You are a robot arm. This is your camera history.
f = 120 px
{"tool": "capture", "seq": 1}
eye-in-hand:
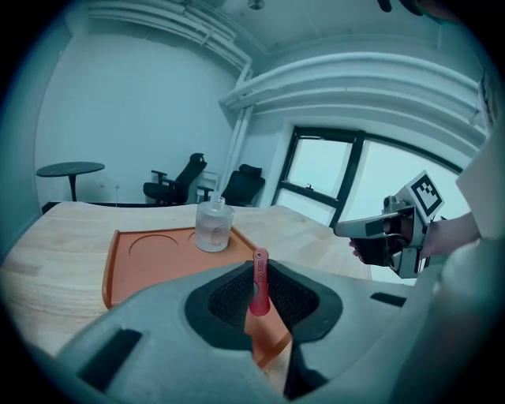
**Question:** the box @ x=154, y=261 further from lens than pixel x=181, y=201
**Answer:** no

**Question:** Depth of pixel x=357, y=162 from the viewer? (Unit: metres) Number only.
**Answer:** 1.02

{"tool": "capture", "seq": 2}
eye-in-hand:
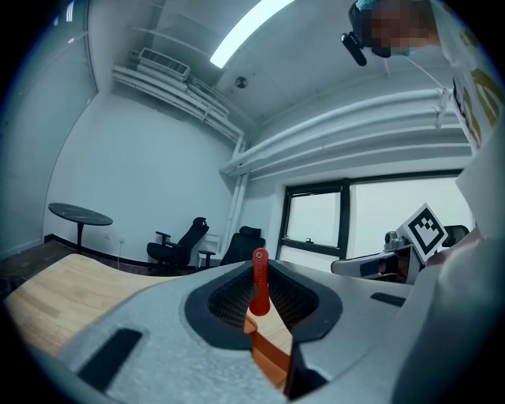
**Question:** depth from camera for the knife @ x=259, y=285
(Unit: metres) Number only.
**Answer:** 0.08

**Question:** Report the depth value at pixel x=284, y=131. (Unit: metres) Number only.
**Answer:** 1.15

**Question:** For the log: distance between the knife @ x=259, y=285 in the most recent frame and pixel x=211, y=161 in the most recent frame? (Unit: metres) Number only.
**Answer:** 2.42

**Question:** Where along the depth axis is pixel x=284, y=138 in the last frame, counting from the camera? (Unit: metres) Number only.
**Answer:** 1.18

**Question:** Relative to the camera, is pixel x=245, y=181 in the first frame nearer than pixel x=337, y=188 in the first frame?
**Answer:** no

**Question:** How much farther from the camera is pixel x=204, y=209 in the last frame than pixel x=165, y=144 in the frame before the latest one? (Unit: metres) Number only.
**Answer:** 0.66

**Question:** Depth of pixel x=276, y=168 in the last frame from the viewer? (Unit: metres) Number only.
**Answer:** 1.90

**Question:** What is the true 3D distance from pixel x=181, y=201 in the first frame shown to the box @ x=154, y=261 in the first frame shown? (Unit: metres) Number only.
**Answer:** 1.64

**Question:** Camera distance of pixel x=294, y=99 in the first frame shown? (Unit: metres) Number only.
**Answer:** 1.24

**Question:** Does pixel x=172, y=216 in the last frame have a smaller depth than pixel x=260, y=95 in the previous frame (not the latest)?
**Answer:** no

